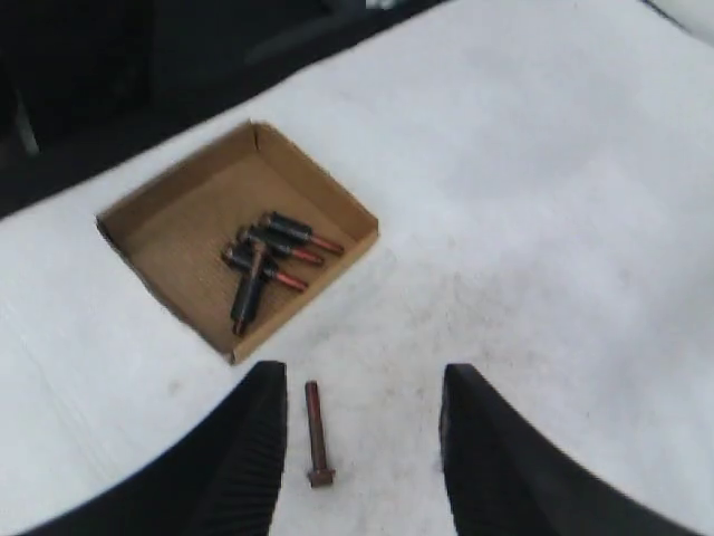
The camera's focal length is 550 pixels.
Q: Give me the direct distance from the loose bolt @ (315, 433) to the box @ (185, 229). Tell me briefly.
A: I get 0.193 metres.
Q: what is distance of the loose bolt @ (315, 433) to the camera
Tell me briefly.
A: About 0.387 metres.
Q: How far does the camera sit from the surface at (212, 275)? Tell me briefly.
A: 0.436 metres from the camera.
Q: Can you see whether the surface at (7, 432) or the surface at (652, 285) is farther from the camera? Tell me briefly.
A: Farther: the surface at (652, 285)
